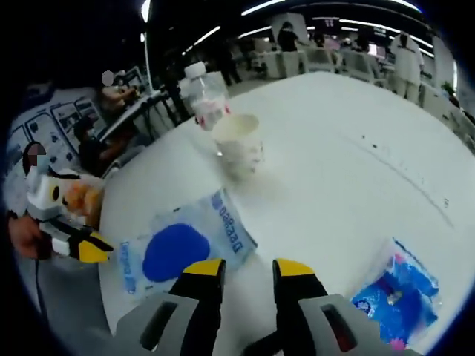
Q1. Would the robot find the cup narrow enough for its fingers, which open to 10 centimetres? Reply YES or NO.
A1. YES

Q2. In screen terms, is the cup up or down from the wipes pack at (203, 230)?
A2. up

